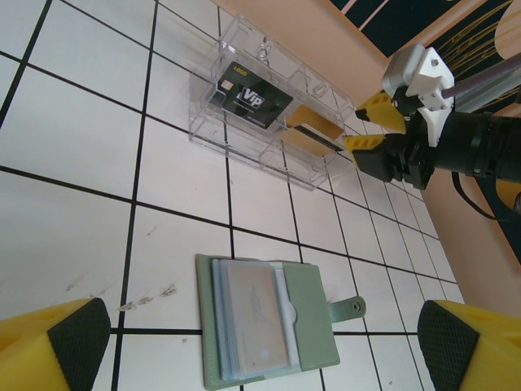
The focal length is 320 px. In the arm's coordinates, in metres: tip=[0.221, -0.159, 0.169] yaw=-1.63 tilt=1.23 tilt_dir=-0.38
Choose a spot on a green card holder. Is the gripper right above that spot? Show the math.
Green card holder: at (315, 314)
Spot straight below the gripper: (83, 375)
Gap right in the image ≈ 0.206 m
Gap up in the image ≈ 0.075 m
Image right, in the arm's axes = (cos(yaw), sin(yaw)) = (cos(-1.63), sin(-1.63)) = (-0.059, -0.998)
Image up, in the arm's axes = (-sin(yaw), cos(yaw)) = (0.998, -0.059)
Move = gap right · image right + gap up · image up = 0.206 · (-0.059, -0.998) + 0.075 · (0.998, -0.059) = (0.063, -0.210) m
Goal = tip + move = (0.221, -0.159) + (0.063, -0.210) = (0.284, -0.369) m
Distance to move = √(0.063² + (-0.210)²) = 0.219 m
Lined up (within 0.02 m)? 0.219 ≥ 0.02, so no
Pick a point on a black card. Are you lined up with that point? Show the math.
Black card: at (254, 99)
Spot straight below the gripper: (83, 375)
Gap right in the image ≈ 0.081 m
Gap up in the image ≈ 0.280 m
Image right, in the arm's axes = (cos(yaw), sin(yaw)) = (cos(-1.63), sin(-1.63)) = (-0.059, -0.998)
Image up, in the arm's axes = (-sin(yaw), cos(yaw)) = (0.998, -0.059)
Move = gap right · image right + gap up · image up = 0.081 · (-0.059, -0.998) + 0.280 · (0.998, -0.059) = (0.275, -0.097) m
Goal = tip + move = (0.221, -0.159) + (0.275, -0.097) = (0.496, -0.256) m
Distance to move = √(0.275² + (-0.097)²) = 0.292 m
Lined up (within 0.02 m)? 0.292 ≥ 0.02, so no
